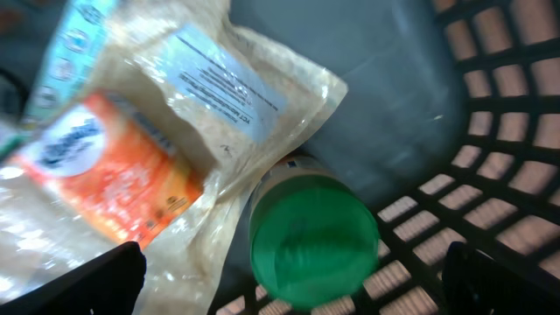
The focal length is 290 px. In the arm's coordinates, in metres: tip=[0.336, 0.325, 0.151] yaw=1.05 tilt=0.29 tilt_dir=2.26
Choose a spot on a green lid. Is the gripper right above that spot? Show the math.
Green lid: at (313, 232)
Where the gripper would land: (270, 212)
Gap right in the image ≈ 0.019 m
Gap up in the image ≈ -0.007 m
Image right, in the arm's axes = (cos(yaw), sin(yaw)) = (cos(1.05), sin(1.05)) = (0.498, 0.867)
Image up, in the arm's axes = (-sin(yaw), cos(yaw)) = (-0.867, 0.498)
Move = gap right × image right + gap up × image up = 0.019 × (0.498, 0.867) + (-0.007) × (-0.867, 0.498) = (0.016, 0.013) m
Target = tip + move = (0.336, 0.325) + (0.016, 0.013) = (0.352, 0.338) m
Length of the move = √(0.016² + 0.013²) = 0.021 m
Lined up (within 0.02 m)? 0.021 ≥ 0.02, so no
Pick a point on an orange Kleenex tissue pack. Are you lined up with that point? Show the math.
Orange Kleenex tissue pack: at (101, 160)
Where the gripper would land: (270, 212)
Gap right in the image ≈ -0.085 m
Gap up in the image ≈ 0.022 m
Image right, in the arm's axes = (cos(yaw), sin(yaw)) = (cos(1.05), sin(1.05)) = (0.498, 0.867)
Image up, in the arm's axes = (-sin(yaw), cos(yaw)) = (-0.867, 0.498)
Move = gap right × image right + gap up × image up = -0.085 × (0.498, 0.867) + 0.022 × (-0.867, 0.498) = (-0.061, -0.063) m
Target = tip + move = (0.336, 0.325) + (-0.061, -0.063) = (0.275, 0.262) m
Length of the move = √((-0.061)² + (-0.063)²) = 0.088 m
Lined up (within 0.02 m)? 0.088 ≥ 0.02, so no
